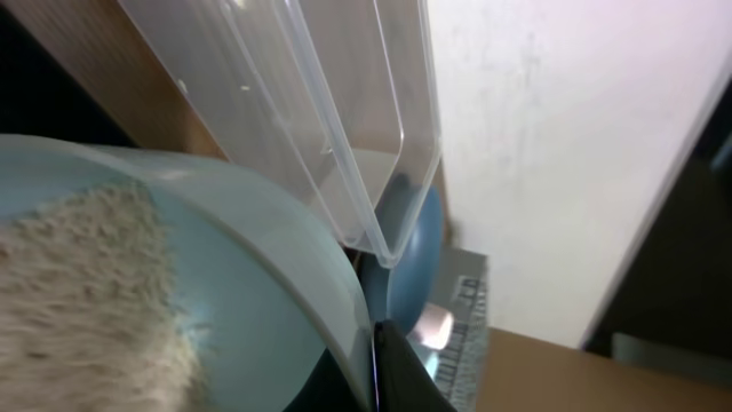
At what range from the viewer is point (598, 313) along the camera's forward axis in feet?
3.14

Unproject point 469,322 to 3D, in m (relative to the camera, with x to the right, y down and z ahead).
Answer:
(0.186, 0.213, 0.685)

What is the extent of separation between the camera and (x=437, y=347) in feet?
1.75

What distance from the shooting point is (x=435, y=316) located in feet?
1.75

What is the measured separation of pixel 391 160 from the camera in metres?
0.32

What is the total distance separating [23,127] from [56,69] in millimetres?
27

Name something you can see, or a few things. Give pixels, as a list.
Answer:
- bowl [239, 285]
- clear tub [320, 103]

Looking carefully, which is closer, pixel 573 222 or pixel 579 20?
pixel 579 20

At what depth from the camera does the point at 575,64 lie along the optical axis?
1.556ft

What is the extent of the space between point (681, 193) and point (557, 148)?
0.692 feet

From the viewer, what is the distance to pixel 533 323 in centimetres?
112.6

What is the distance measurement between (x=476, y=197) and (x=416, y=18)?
0.38 metres

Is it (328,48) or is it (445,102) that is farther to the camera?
(445,102)

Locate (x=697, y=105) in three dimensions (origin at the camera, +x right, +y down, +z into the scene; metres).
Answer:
(0.418, -0.129, 0.468)

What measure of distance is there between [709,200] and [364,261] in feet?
1.88

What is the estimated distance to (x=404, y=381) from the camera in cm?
6.2

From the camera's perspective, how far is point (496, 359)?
46.59 inches

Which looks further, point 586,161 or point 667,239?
point 667,239
